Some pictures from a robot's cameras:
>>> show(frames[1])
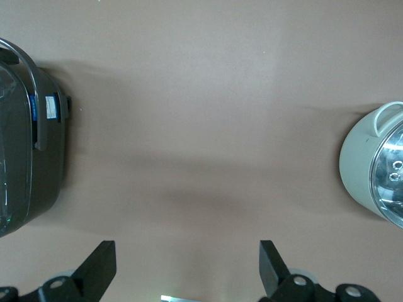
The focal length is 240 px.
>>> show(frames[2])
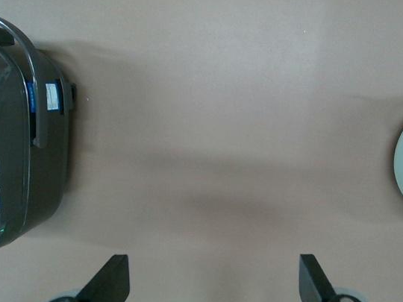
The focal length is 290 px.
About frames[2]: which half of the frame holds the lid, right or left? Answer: left
